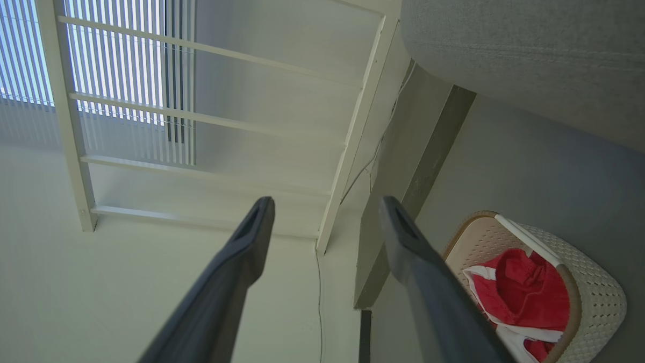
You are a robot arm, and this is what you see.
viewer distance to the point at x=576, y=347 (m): 0.28
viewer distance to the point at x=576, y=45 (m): 0.15
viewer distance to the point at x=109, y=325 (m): 0.87
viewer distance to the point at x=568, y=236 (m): 0.41
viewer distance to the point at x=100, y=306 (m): 0.88
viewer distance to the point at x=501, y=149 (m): 0.57
